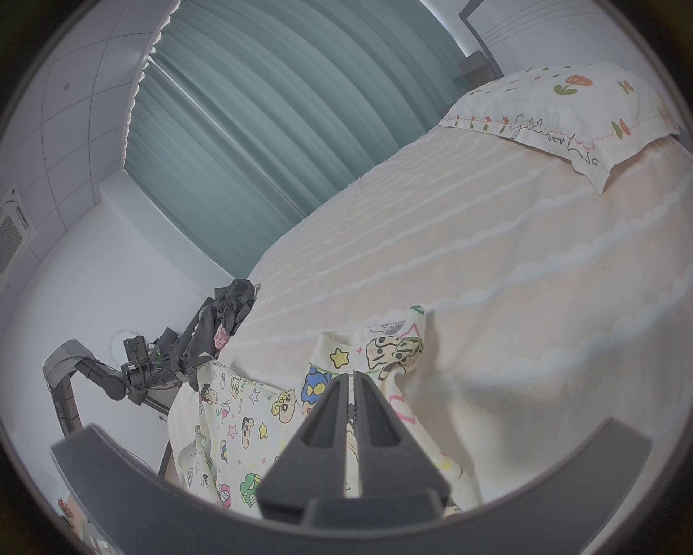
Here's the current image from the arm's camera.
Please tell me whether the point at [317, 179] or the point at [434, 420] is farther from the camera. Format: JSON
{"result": "point at [317, 179]"}
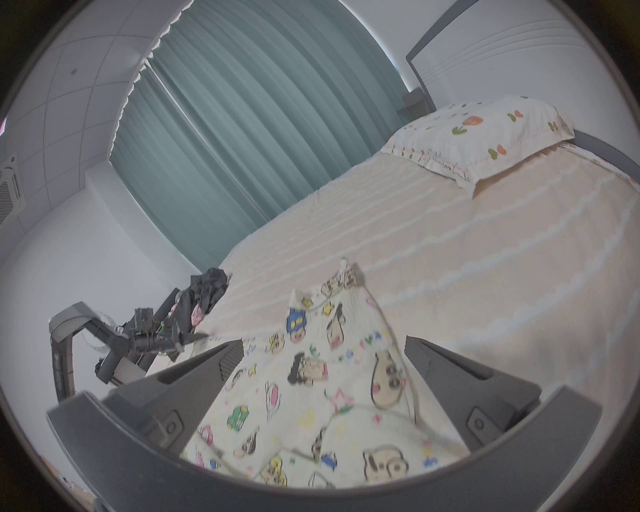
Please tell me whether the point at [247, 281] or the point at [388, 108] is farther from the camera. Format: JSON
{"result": "point at [388, 108]"}
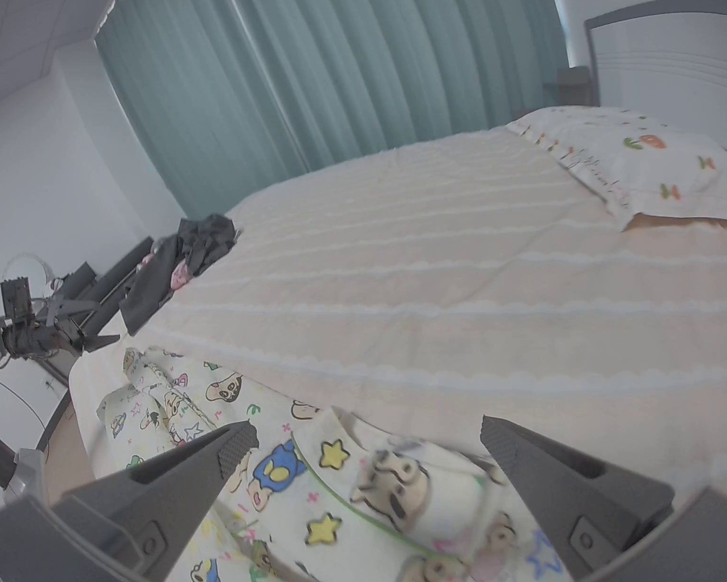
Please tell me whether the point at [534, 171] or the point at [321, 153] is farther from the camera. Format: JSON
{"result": "point at [321, 153]"}
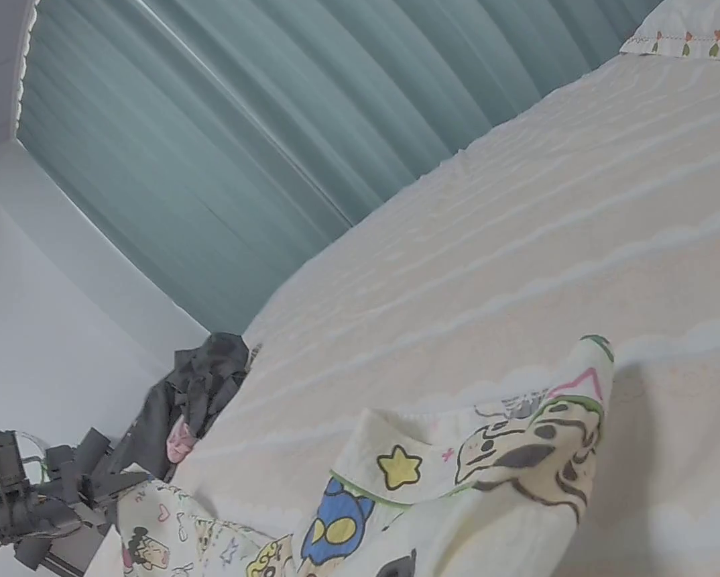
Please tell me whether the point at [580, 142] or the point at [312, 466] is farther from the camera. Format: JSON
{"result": "point at [580, 142]"}
